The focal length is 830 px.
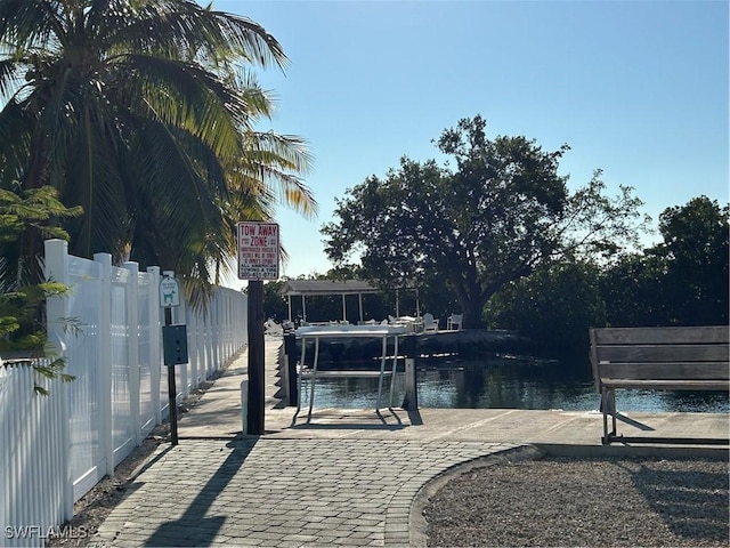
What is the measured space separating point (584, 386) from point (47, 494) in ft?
69.7

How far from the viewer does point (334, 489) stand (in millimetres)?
6902

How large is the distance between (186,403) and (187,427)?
10.0ft

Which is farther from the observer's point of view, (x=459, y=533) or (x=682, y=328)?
(x=682, y=328)

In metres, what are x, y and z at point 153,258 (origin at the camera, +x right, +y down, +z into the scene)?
(-3.88, -0.28, 15.21)

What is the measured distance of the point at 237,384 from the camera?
17.2m

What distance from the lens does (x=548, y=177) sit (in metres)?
48.1

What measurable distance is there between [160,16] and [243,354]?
18594mm

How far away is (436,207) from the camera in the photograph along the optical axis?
4806 centimetres

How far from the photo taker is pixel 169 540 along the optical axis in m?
5.78

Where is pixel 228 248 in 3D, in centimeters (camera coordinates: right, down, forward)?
(-272, -51, 1653)

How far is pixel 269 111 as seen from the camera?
20047mm

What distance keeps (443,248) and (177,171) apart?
3632 centimetres

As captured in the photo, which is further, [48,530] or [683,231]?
[683,231]

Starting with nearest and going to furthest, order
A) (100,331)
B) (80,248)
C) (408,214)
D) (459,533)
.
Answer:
(459,533) < (100,331) < (80,248) < (408,214)

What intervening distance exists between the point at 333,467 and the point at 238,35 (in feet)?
27.1

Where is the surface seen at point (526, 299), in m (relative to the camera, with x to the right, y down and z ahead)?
(10.12, 1.61, 51.97)

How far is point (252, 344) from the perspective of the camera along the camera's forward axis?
32.9 ft

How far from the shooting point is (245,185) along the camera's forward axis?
18312 mm

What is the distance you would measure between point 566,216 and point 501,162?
198 inches

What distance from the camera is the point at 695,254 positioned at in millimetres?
48344

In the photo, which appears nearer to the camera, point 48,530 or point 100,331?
point 48,530

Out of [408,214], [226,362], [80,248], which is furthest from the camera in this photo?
[408,214]
